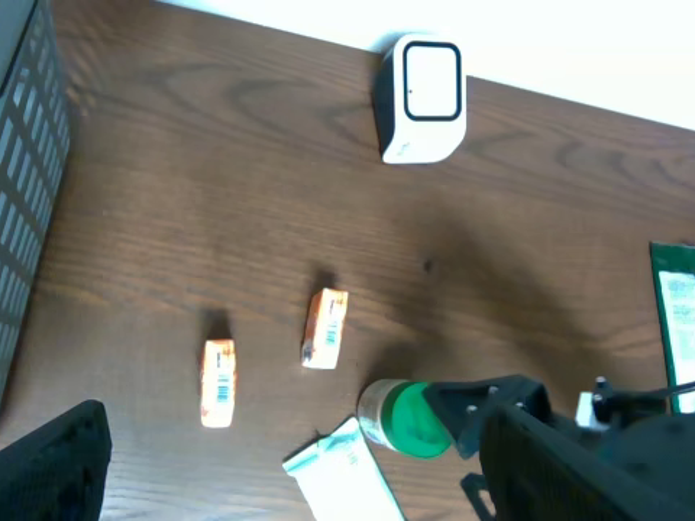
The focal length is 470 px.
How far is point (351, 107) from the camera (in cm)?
56.9
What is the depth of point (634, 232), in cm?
63.5
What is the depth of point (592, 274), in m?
0.60
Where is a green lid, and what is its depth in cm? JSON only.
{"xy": [419, 436], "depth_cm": 39.6}
